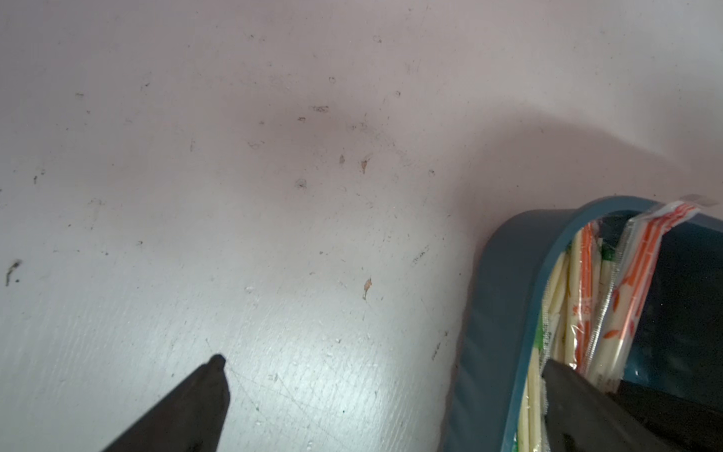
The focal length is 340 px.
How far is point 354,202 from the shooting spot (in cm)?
17.8

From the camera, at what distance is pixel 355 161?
0.577 feet

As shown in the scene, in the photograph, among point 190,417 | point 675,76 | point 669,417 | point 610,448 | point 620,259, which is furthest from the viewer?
point 675,76

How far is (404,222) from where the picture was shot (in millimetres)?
185

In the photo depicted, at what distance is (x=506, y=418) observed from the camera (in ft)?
0.467

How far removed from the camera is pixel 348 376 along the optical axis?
188mm

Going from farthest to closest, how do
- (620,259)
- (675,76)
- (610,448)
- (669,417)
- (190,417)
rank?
(675,76) → (620,259) → (669,417) → (190,417) → (610,448)

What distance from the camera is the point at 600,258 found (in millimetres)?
182

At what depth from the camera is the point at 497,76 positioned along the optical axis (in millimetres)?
187

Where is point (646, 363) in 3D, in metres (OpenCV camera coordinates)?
(0.199, 0.089, 0.232)

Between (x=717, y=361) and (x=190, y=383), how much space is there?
0.950 ft

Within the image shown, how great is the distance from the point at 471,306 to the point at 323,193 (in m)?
0.104

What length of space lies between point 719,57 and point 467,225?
231mm

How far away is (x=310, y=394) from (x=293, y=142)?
0.123 meters

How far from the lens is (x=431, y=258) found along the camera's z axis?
0.626 ft

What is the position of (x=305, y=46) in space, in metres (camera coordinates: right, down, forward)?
(-0.028, -0.085, 0.164)

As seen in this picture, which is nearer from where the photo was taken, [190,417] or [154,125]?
[190,417]

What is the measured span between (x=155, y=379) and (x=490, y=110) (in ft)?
0.710

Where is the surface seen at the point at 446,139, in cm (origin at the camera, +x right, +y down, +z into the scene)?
(4.8, -4.6, 18.5)

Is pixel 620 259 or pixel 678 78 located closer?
pixel 620 259

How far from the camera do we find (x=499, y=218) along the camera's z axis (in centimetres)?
19.7

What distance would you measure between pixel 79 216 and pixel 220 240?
5.9 centimetres

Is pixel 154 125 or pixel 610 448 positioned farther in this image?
pixel 154 125
